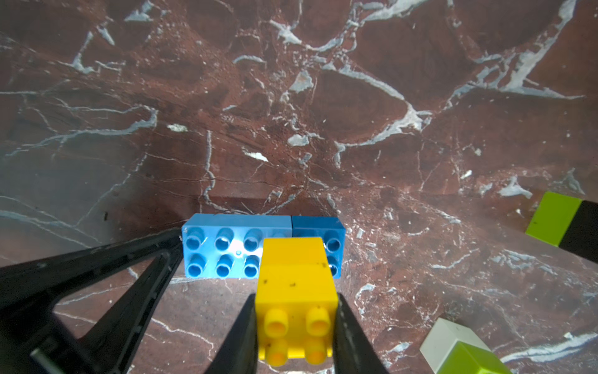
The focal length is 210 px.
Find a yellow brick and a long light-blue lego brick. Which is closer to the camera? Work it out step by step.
Yellow brick: at (296, 298), depth ≈ 8.1 cm
Long light-blue lego brick: at (223, 239), depth ≈ 12.2 cm
Compare the depths: 8.1 < 12.2
Closer: yellow brick
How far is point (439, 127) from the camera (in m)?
0.136
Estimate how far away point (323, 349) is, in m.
0.082
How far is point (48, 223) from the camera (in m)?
0.134
